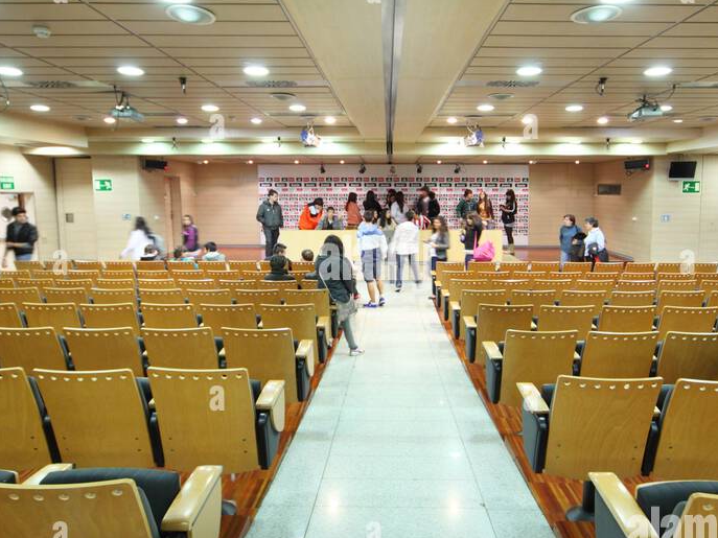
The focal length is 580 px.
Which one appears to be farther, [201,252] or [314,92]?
[201,252]

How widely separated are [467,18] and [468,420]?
366cm

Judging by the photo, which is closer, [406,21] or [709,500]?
[709,500]

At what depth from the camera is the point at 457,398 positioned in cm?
534

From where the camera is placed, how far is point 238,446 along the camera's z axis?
326 cm

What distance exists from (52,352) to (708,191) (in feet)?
56.8

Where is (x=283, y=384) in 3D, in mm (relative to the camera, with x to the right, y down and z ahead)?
(-468, 740, 3633)

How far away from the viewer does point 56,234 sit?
16.9m

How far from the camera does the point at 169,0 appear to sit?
533cm

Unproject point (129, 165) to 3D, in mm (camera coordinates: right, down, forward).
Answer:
(-6408, -2818, 16805)

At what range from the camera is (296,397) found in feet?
14.8

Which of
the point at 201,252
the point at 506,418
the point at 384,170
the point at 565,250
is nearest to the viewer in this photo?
the point at 506,418

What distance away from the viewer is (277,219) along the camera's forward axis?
47.8ft

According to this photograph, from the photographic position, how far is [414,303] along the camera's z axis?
34.8ft

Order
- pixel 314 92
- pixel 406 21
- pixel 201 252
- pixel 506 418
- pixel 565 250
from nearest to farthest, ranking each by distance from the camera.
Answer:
pixel 506 418
pixel 406 21
pixel 314 92
pixel 565 250
pixel 201 252

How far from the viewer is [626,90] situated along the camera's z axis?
968cm

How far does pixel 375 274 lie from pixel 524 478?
716 cm

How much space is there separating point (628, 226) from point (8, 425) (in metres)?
18.8

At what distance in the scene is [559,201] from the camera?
70.7ft

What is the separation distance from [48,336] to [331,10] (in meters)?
3.59

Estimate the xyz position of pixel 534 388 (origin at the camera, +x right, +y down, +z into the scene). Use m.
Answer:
(1.06, 0.72, 3.43)

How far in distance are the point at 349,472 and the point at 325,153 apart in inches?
572

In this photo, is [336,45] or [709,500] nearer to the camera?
[709,500]
